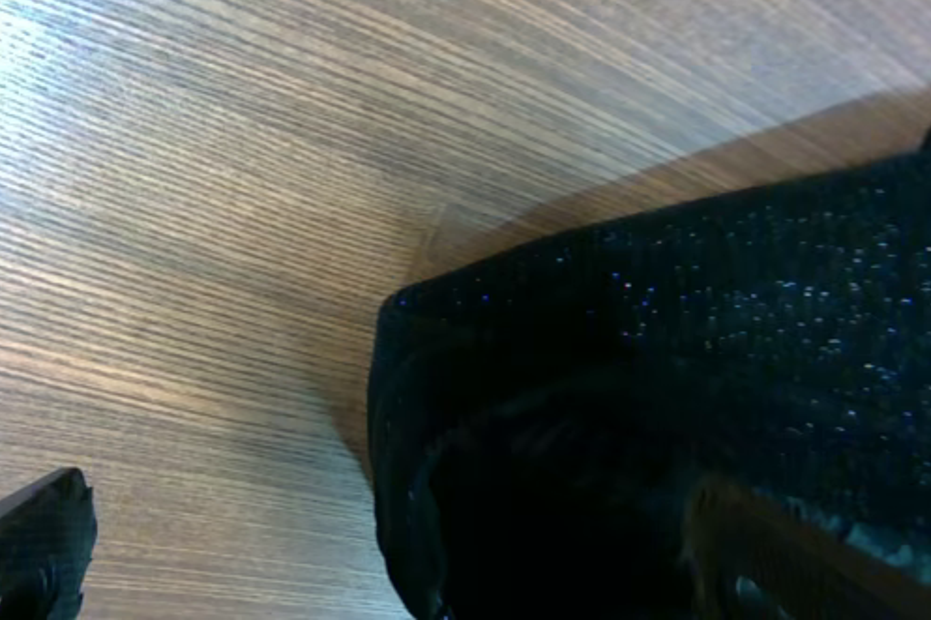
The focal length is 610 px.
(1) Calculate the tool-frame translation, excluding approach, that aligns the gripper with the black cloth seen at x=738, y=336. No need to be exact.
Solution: To line the gripper up with the black cloth seen at x=738, y=336 in its own frame, it should move 12 centimeters to the right and 4 centimeters down.
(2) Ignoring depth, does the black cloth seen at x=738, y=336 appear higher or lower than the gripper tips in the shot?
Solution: In the shot, the black cloth seen at x=738, y=336 appears higher than the gripper tips.
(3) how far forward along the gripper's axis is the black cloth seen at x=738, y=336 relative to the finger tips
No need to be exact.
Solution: Close to 11 centimeters.
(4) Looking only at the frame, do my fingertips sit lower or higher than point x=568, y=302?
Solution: In the frame, the fingertips appear lower than point x=568, y=302.
